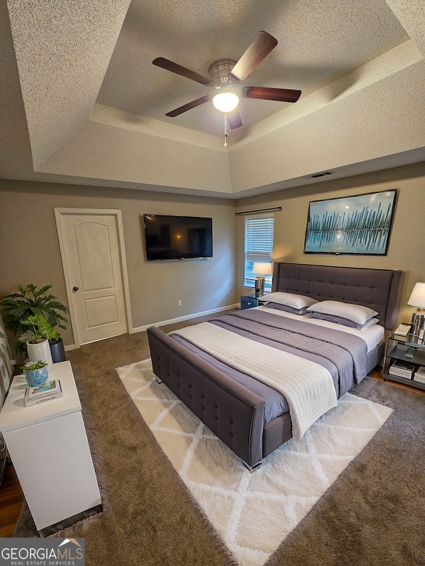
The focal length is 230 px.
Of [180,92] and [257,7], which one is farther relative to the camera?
[180,92]

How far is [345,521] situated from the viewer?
1318 millimetres

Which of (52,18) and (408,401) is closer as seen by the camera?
(52,18)

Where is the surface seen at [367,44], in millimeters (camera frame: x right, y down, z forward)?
(1222, -1884, 1836)

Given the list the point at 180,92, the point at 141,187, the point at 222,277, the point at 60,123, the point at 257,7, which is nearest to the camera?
the point at 257,7

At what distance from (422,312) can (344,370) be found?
1.34 meters

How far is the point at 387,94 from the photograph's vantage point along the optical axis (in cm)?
200

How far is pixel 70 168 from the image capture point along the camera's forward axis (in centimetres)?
274

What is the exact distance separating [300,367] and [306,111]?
272cm

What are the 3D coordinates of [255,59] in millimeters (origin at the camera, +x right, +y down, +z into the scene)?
(282, -1473, 1533)

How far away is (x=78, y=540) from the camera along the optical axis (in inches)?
48.4

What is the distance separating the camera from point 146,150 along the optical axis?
306 cm

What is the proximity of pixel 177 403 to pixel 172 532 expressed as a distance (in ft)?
3.53

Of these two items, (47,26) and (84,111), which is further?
(84,111)

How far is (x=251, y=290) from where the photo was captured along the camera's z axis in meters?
5.25

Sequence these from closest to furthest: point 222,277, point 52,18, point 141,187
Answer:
point 52,18 → point 141,187 → point 222,277

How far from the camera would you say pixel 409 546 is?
1210 millimetres

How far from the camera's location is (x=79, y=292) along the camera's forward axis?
3.61 meters

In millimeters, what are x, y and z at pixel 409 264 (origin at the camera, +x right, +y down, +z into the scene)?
(2350, -222, 2781)

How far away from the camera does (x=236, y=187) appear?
4.05 meters

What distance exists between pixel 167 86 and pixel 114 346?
3.40 meters

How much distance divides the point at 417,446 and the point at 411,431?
15cm

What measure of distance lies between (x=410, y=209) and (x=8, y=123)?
3.88m
